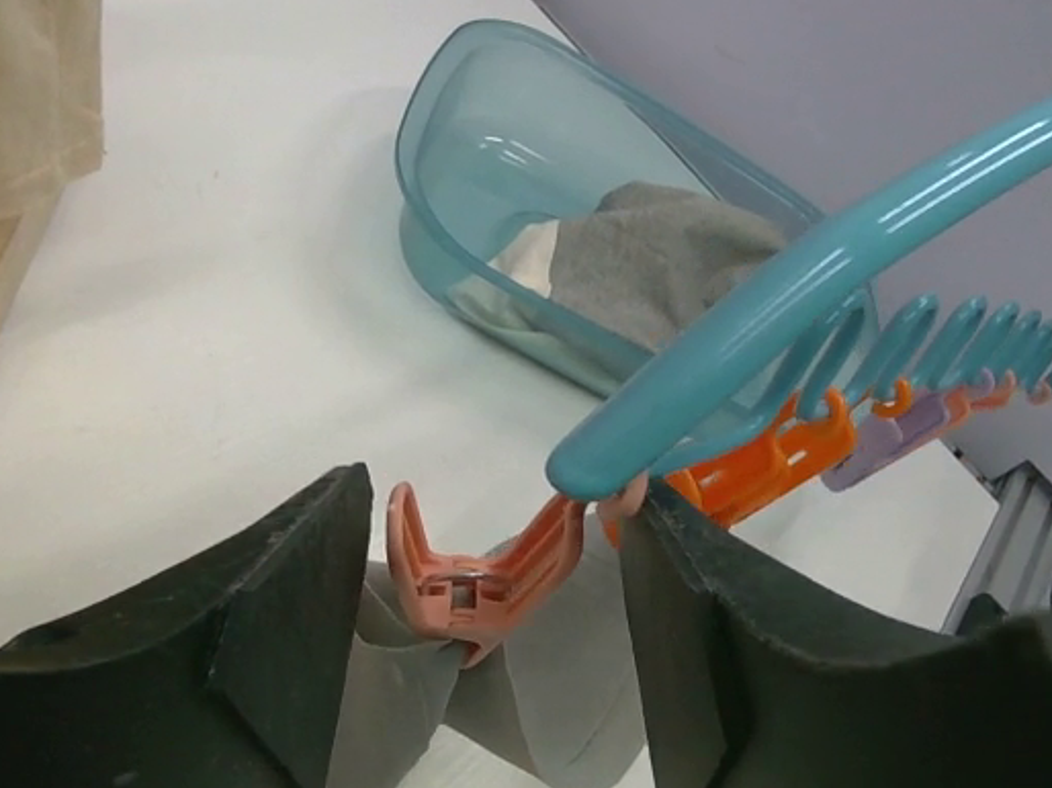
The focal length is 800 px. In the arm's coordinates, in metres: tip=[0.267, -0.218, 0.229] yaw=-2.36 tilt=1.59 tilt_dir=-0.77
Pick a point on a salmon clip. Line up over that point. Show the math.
Salmon clip: at (467, 576)
Where the gripper would land: (235, 778)
Offset right in the image ≈ 0.000 m
Offset up in the image ≈ -0.016 m, ignoring height (the point only appears above the landing spot because of the viewpoint)
Image right, in the arm's axes = (cos(yaw), sin(yaw)) = (cos(-2.36), sin(-2.36)) = (-0.710, -0.704)
Image up, in the arm's axes = (-sin(yaw), cos(yaw)) = (0.704, -0.710)
Move = offset right × image right + offset up × image up = 0.000 × (-0.710, -0.704) + (-0.016) × (0.704, -0.710) = (-0.011, 0.011) m
New position = tip + move = (0.267, -0.218) + (-0.011, 0.011) = (0.256, -0.207) m
Length of the move = √((-0.011)² + 0.011²) = 0.016 m
Lined up to begin with (within 0.02 m)? 0.016 < 0.02, so yes
